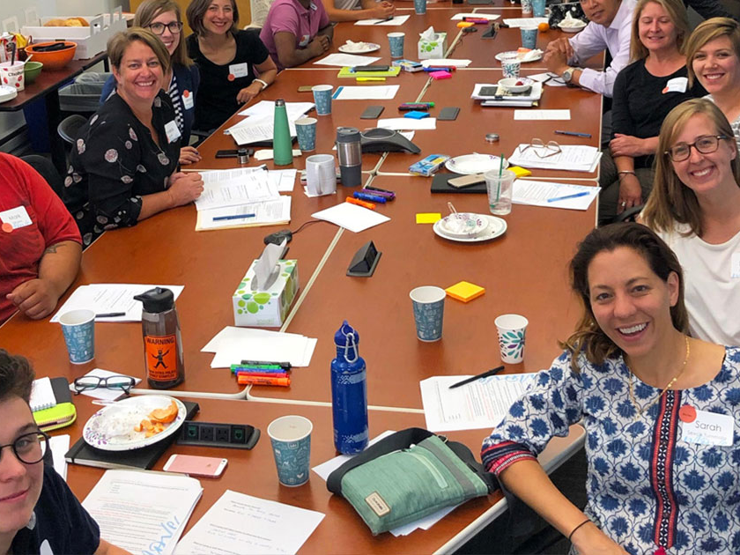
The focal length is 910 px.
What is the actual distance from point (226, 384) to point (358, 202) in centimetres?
118

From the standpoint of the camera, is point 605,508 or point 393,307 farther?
point 393,307

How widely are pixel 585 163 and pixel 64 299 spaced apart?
188cm

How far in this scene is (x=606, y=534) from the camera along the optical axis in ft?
5.89

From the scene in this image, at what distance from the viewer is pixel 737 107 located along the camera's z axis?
118 inches

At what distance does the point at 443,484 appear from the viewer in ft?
5.29

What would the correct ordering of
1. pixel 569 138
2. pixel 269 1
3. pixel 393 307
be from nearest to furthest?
pixel 393 307 < pixel 569 138 < pixel 269 1

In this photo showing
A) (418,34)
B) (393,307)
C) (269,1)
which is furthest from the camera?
(269,1)

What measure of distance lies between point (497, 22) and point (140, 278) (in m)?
3.87

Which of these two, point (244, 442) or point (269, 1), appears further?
point (269, 1)

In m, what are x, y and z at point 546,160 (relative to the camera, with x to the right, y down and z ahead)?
(0.64, -0.43, 3.35)

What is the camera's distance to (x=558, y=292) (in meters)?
2.38

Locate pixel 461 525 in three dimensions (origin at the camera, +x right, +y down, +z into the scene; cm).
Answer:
(16, 43, 159)

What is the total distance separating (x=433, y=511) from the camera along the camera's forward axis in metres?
1.60

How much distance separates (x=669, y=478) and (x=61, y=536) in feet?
3.60

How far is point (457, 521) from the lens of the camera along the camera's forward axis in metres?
1.60

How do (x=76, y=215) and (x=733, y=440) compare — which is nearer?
(x=733, y=440)

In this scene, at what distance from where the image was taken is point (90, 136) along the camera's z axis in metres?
3.00

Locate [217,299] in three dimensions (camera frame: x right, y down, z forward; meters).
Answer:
(-0.41, 0.06, 2.42)

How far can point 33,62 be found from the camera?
183 inches

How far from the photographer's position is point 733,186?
230 cm

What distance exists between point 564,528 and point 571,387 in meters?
0.27

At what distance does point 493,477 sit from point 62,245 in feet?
5.11
